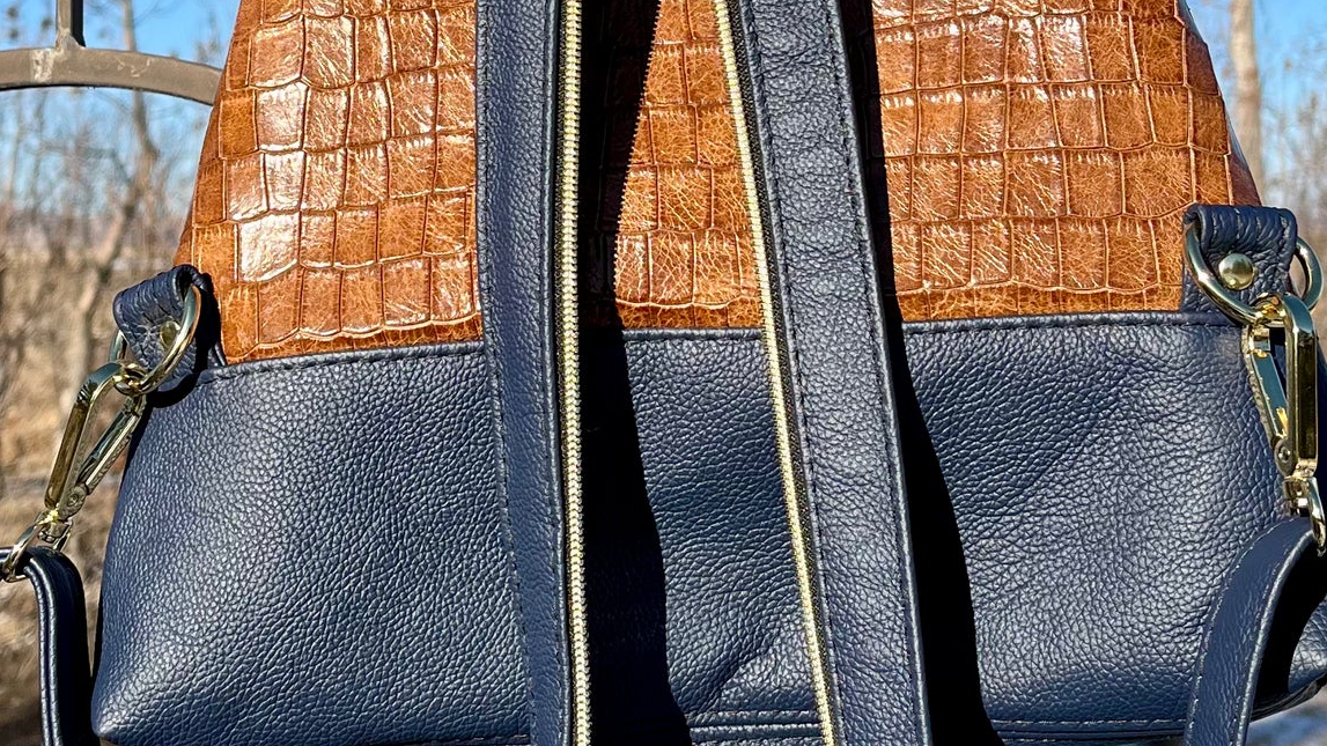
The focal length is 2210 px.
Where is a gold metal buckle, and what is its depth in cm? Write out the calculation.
Position in the image: (1276, 379)
Opposite edges: (1194, 224), (1322, 545)
Size in the image = √((1322 - 1194)² + (545 - 224)²) = 346 px
Real size ≈ 8.8 cm
Distance = focal length · real size / size in the image = 2210 · 8.8 / 346 = 56.2 cm
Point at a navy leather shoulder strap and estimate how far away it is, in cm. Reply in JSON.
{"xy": [878, 564], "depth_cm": 55.9}
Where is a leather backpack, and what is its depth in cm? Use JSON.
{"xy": [698, 288], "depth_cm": 59.3}
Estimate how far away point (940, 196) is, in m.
0.588
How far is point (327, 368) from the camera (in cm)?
58.9
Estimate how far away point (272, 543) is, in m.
0.588
